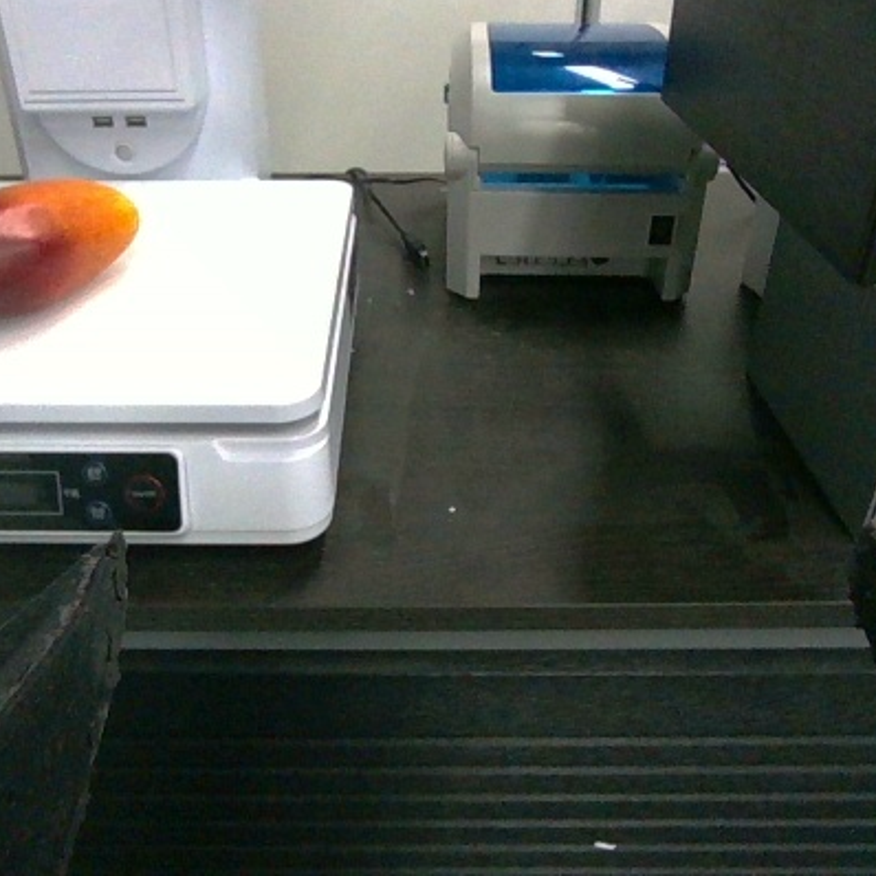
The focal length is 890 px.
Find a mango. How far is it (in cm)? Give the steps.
Location: (18, 249)
Edges: (12, 186), (26, 315)
Size in the image = sqrt((26 - 12)^2 + (315 - 186)^2) = 130 px
Physical size: about 6.2 cm
Depth = focal length * physical size / size in the image = 890 * 6.2 / 130 = 42.4 cm
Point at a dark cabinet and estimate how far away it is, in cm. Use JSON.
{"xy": [866, 64], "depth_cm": 28.0}
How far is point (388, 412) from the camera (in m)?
0.523
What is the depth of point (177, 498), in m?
0.377
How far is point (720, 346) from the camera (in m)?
0.588
